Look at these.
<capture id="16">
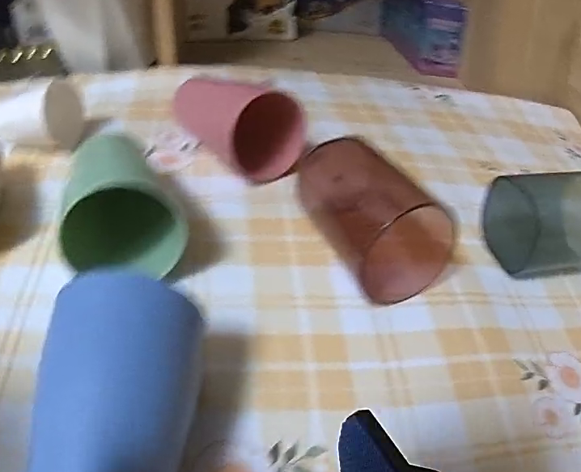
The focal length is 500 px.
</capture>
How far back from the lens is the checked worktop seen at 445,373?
Roughly 258 mm.
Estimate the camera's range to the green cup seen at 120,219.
Roughly 312 mm.
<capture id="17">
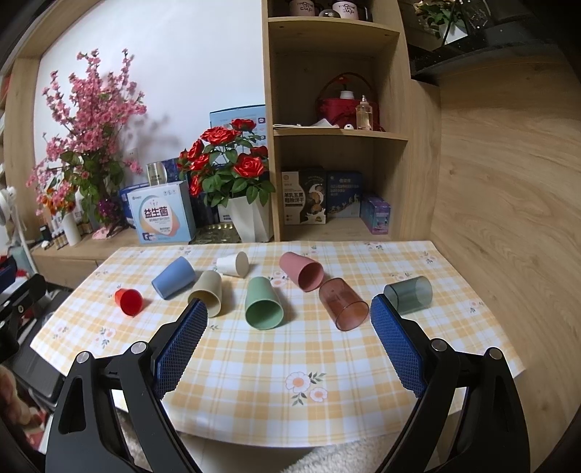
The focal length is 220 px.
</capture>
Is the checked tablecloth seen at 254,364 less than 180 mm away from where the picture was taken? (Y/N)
N.
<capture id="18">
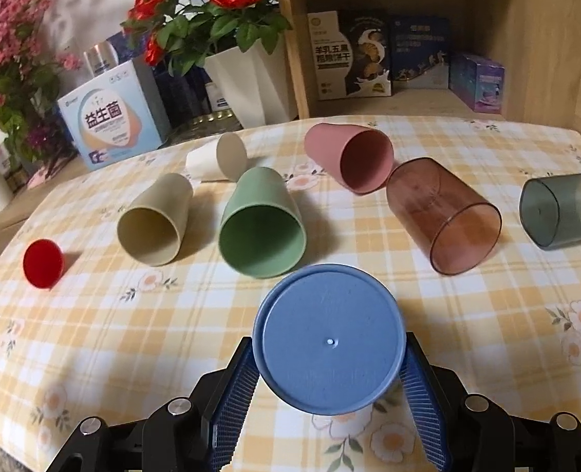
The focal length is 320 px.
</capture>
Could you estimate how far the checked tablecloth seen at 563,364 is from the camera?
Roughly 147 mm.
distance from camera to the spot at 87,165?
Roughly 737 mm.
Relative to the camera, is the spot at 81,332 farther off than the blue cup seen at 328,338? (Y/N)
Y.
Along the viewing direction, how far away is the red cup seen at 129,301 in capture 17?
Roughly 417 mm.
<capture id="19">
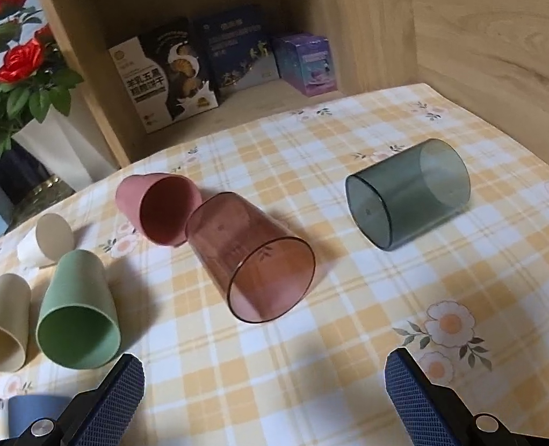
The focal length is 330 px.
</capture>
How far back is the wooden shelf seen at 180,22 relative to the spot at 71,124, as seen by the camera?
Roughly 118 mm.
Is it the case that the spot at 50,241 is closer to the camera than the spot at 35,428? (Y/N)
N.
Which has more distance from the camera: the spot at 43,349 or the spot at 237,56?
The spot at 237,56.
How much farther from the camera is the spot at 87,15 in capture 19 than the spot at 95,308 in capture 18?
169 mm.
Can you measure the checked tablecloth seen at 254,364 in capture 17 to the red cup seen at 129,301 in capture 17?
Roughly 332 mm.
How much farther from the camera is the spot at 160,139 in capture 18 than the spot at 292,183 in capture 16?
304 mm.
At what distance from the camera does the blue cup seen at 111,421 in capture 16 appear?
Roughly 154 mm.
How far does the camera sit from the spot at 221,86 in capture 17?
Roughly 798 mm.
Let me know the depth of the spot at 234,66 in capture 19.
Roughly 712 mm.
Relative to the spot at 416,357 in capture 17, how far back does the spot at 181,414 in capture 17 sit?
Roughly 169 mm.
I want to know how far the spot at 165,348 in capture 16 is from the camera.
Roughly 178 mm.
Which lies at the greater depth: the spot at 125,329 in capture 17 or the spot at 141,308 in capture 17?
The spot at 141,308 in capture 17.
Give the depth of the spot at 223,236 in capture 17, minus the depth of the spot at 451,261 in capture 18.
623 mm.
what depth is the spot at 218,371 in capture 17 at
Roughly 313 mm.
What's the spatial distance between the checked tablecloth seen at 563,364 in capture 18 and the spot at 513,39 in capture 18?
Roughly 583 mm.
